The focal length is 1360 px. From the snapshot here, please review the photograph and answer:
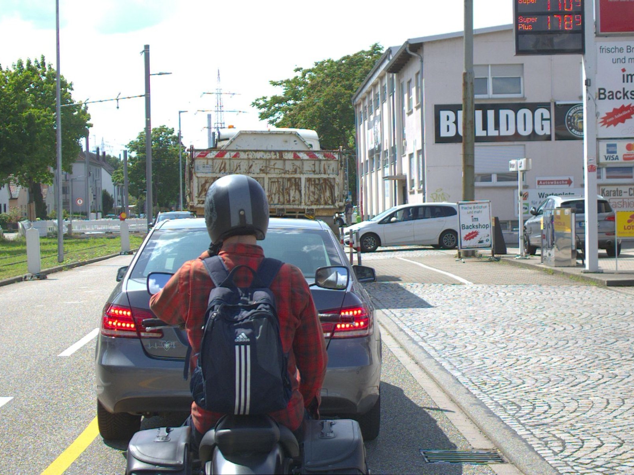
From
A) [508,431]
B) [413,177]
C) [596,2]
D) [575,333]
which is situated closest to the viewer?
[508,431]

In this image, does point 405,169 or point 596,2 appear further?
point 405,169

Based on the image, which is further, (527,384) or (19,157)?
(19,157)

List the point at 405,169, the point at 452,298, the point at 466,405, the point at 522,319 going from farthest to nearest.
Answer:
the point at 405,169 → the point at 452,298 → the point at 522,319 → the point at 466,405

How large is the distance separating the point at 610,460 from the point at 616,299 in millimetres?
12589

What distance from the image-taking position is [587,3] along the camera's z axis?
2546 centimetres

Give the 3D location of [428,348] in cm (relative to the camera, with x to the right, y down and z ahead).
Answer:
(120, 120, 1477)

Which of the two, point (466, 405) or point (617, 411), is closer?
point (617, 411)

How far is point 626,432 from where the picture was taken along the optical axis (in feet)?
29.9

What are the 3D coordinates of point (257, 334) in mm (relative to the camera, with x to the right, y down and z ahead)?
(-201, 327, 4611)

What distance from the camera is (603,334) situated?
1521 centimetres

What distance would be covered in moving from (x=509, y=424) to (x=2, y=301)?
15.0m

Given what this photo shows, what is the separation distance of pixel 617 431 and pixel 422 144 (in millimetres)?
46938

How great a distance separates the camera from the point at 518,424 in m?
9.56

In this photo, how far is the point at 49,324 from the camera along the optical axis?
1783 cm

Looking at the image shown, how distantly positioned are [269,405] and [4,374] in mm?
8616

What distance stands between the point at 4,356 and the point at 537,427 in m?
6.87

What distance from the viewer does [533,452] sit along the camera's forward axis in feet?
28.1

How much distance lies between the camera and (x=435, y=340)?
1555 cm

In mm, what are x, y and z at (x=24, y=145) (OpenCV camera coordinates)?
(-15935, -5012, 73680)

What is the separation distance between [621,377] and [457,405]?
5.62 feet

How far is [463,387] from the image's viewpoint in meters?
11.6

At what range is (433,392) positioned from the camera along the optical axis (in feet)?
38.0
